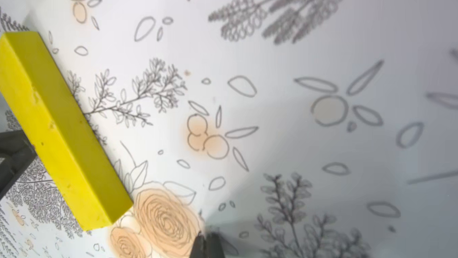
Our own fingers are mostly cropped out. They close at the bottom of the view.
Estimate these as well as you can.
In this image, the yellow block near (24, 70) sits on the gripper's left.
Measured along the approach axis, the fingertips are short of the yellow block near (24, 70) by 3.4 cm.
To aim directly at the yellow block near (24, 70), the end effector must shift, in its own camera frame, up.
